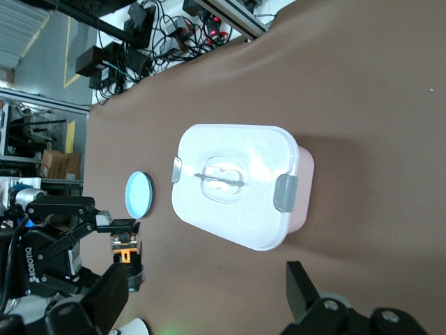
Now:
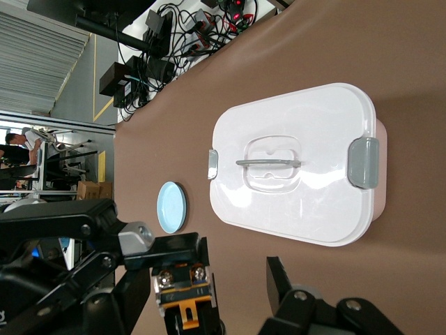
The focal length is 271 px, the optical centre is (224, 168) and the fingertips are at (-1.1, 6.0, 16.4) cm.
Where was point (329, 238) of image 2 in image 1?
[256, 244]
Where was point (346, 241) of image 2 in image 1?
[267, 248]
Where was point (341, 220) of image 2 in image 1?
[265, 232]
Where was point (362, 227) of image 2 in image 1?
[278, 239]
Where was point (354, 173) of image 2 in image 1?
[277, 199]
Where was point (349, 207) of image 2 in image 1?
[271, 224]
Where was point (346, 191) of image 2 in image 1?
[271, 212]
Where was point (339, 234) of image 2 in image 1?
[262, 242]
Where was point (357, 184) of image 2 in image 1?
[279, 208]
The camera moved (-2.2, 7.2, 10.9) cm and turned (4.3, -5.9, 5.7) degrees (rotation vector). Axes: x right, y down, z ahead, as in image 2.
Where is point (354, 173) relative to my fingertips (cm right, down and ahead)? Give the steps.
Match in image 1: (277, 199)
Lens distortion: small
With the camera's turn undone = (277, 199) rotated by (-4.3, 5.9, -5.7) degrees = (311, 214)
Disparity in x = 311 - 354 = -43 px
Pixels from centre = 311 - 224 = 87 px
Depth = (focal length * move right - pixels from centre * move ahead) / disparity = (271 * (-2.2) - 87 * 10.9) / (-43) = (-596.2 - 948.3) / (-43) = -1544.5 / (-43) = 35.9 cm
Right of the camera = (x - centre x) * depth / focal length = (354 - 224) * 35.9 / 271 = 17.2 cm
Down from the camera = (y - centre y) * depth / focal length = (173 - 168) * 35.9 / 271 = 0.7 cm
Offset = (right, down, depth) - fingertips = (17.2, 0.7, 35.9) - (-1.1, 6.0, 16.4) = (18.3, -5.3, 19.5) cm
Would the fingertips close on that exact spot? no
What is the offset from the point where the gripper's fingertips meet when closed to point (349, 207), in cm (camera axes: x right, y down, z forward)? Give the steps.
Match in image 1: (271, 224)
Lens distortion: small
With the camera's turn undone = (271, 224) rotated by (-4.3, 5.9, -5.7) degrees = (308, 241)
Disparity in x = 308 - 349 = -41 px
Pixels from centre = 308 - 224 = 84 px
Depth = (focal length * move right - pixels from centre * move ahead) / disparity = (271 * (-2.2) - 84 * 10.9) / (-41) = (-596.2 - 915.6) / (-41) = -1511.8 / (-41) = 36.9 cm
Right of the camera = (x - centre x) * depth / focal length = (349 - 224) * 36.9 / 271 = 17.0 cm
Down from the camera = (y - centre y) * depth / focal length = (207 - 168) * 36.9 / 271 = 5.3 cm
Offset = (right, down, depth) - fingertips = (17.0, 5.3, 36.9) - (-1.1, 6.0, 16.4) = (18.1, -0.7, 20.5) cm
Would the fingertips close on that exact spot? no
